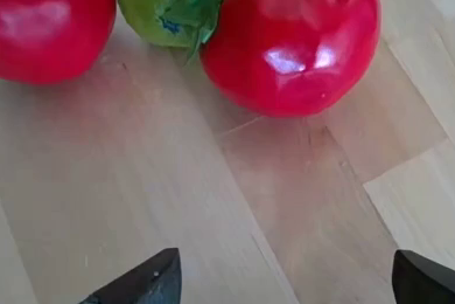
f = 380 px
Hey, is the red tomato at 286,54 within 30 millimeters of your fingertips right now? Answer yes or no.
Answer: no
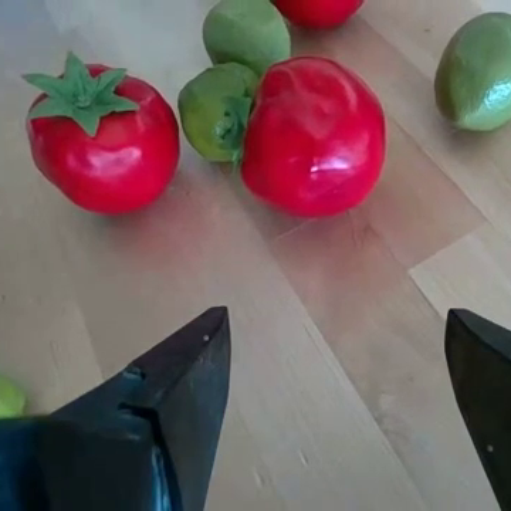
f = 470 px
Hey, is the green fruit at 490,68 within 300 millimeters of your fingertips right now? Answer yes or no.
Answer: yes
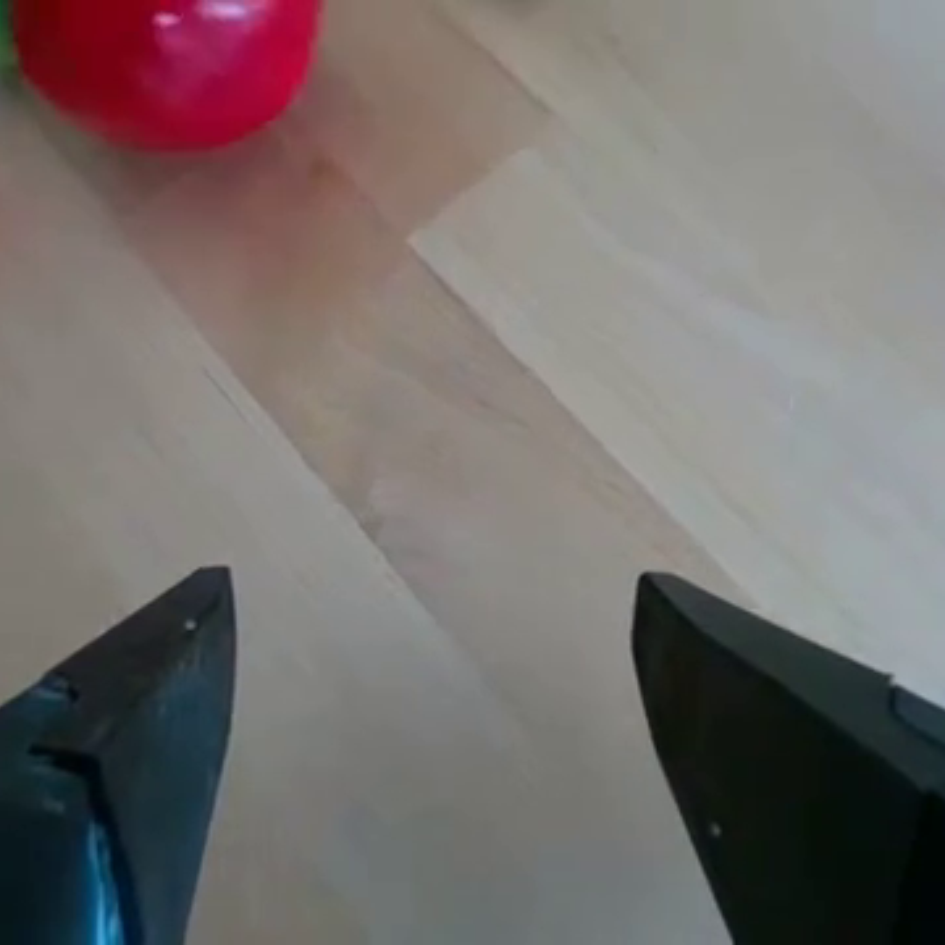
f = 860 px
Hey, is the red tomato at 174,74 within 60 millimeters of your fingertips right now? Answer yes or no.
Answer: no
